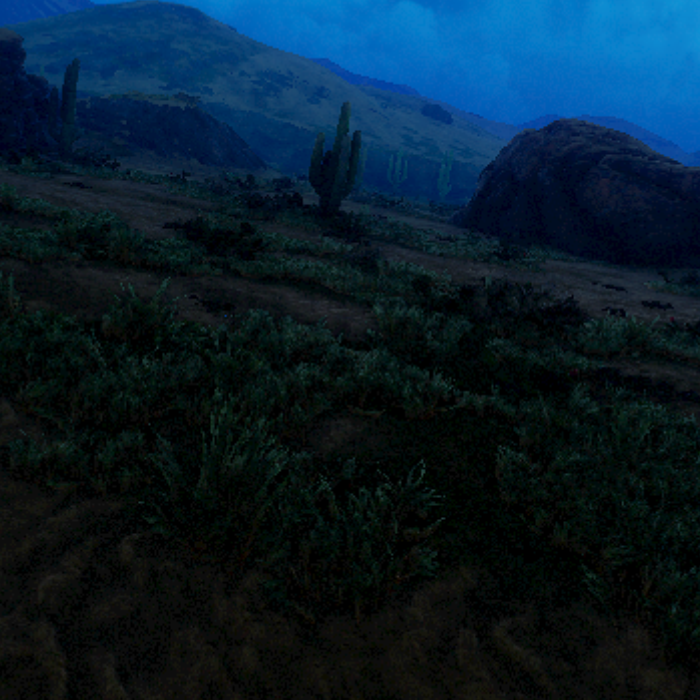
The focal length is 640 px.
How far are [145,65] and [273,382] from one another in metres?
72.6

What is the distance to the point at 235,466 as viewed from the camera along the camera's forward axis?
2.94 m

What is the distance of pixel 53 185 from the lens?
13.3 m

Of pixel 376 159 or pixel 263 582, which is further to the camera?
pixel 376 159

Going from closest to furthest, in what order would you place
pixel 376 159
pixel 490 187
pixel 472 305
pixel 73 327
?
1. pixel 73 327
2. pixel 472 305
3. pixel 490 187
4. pixel 376 159

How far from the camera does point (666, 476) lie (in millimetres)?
3773

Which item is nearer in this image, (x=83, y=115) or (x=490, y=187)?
(x=490, y=187)

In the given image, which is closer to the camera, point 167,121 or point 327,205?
point 327,205

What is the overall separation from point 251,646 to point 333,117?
7469 cm

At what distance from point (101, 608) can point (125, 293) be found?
441cm

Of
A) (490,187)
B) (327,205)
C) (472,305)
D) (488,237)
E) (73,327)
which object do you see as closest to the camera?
(73,327)

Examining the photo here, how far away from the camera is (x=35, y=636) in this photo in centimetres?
204

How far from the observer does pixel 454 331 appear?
20.9 ft

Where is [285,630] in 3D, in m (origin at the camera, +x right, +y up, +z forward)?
(-0.20, -0.89, 2.23)

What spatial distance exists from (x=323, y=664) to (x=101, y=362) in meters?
2.48

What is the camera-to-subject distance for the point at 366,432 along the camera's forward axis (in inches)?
154

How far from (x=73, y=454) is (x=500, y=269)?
10.8 metres

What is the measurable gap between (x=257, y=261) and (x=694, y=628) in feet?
23.1

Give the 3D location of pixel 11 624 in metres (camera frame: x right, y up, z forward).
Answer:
(-0.99, -0.79, 2.08)

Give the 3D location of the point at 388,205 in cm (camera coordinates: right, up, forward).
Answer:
(176, 666, 2851)

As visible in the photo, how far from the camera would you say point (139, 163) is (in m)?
28.7

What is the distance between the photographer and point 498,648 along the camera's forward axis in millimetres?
2312

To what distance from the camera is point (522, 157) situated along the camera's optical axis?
74.1ft
